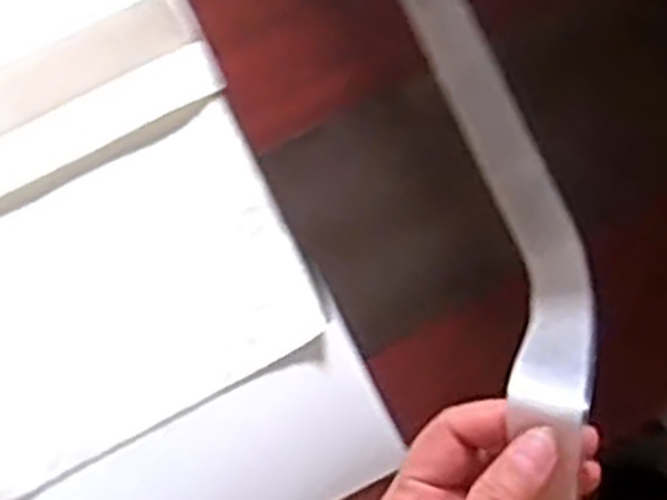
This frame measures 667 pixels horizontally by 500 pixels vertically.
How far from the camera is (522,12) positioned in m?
0.55

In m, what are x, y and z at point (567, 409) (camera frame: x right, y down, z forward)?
(0.088, 0.060, 0.368)

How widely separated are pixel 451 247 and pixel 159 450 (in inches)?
7.31

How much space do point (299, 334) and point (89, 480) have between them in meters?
0.13

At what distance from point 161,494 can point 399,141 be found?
22.4cm

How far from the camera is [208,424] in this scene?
21.61 inches

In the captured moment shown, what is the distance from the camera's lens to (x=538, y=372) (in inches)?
15.29

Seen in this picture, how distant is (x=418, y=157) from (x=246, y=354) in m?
0.14

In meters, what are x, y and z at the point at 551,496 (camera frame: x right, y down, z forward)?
(0.085, 0.095, 0.382)

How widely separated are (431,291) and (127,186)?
175 mm

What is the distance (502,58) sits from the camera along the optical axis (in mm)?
549

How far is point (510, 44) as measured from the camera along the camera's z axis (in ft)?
1.80

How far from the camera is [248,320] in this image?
0.55 meters

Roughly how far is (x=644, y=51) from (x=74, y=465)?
0.38 meters

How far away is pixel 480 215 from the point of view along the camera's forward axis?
0.53m

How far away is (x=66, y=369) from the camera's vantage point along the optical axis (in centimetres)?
56.3

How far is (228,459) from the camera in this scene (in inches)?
21.58

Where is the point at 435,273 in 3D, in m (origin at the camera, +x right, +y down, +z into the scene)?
(0.057, 0.012, 0.534)
